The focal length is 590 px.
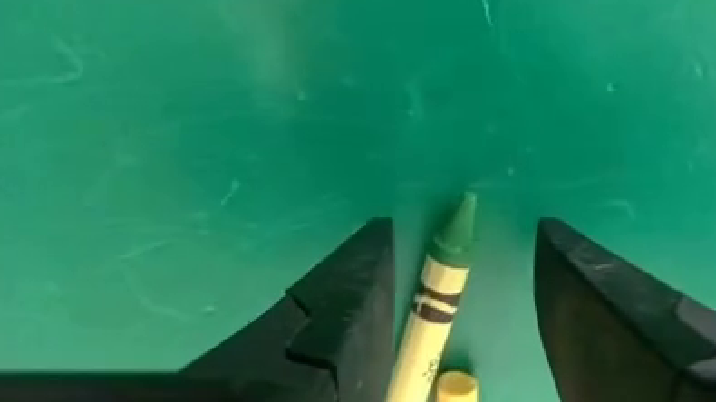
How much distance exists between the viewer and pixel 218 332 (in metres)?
0.13

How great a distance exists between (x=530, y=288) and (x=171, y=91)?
7.9cm

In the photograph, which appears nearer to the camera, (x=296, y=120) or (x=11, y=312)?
(x=296, y=120)

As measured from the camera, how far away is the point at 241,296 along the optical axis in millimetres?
125

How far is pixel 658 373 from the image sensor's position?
6.3 cm

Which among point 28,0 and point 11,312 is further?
point 11,312

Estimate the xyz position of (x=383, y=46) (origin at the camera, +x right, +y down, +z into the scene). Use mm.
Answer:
(5, -28, 106)

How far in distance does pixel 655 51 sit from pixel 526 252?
0.147ft

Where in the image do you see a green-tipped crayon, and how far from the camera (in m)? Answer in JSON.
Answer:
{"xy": [434, 290], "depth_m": 0.115}

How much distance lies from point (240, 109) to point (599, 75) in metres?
0.07

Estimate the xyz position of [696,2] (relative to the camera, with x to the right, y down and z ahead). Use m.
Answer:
(0.060, -0.035, 0.096)

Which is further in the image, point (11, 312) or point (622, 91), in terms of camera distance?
point (11, 312)

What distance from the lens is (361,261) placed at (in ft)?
0.29

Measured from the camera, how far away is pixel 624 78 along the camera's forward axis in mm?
102

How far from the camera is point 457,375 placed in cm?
12.3

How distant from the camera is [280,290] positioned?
0.12 m

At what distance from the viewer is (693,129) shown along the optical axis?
0.10 metres

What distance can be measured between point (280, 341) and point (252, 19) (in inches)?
2.53
